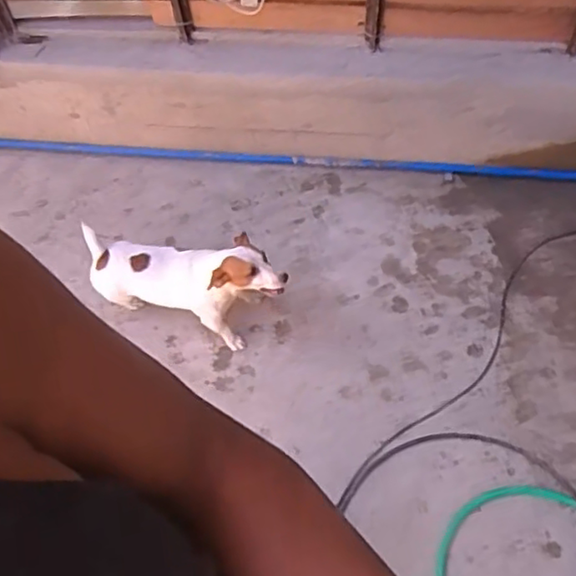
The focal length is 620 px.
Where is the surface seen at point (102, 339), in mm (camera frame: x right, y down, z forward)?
(-93, 23, 320)

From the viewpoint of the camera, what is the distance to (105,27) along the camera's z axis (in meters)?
1.662

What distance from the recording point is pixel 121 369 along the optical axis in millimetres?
333

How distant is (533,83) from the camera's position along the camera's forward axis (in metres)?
1.600

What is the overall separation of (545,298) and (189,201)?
3.458 feet

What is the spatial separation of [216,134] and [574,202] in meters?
1.095

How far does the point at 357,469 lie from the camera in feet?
4.905

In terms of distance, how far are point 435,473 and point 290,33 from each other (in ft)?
3.812

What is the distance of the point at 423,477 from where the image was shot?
1.483 meters

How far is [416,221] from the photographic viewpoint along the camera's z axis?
179.4cm

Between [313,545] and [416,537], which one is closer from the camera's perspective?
[313,545]

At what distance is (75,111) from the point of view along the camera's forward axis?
179.9cm

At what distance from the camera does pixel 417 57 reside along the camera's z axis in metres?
1.605

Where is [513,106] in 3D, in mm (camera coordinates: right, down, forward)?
(631, -515, 1654)

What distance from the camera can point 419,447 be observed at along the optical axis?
152.3 centimetres

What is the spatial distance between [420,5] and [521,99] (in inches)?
15.60

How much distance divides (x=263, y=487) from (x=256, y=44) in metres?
1.465

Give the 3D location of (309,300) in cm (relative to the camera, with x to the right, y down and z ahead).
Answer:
(6.3, 1.8, 172.1)

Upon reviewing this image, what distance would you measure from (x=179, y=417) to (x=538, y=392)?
138.2cm
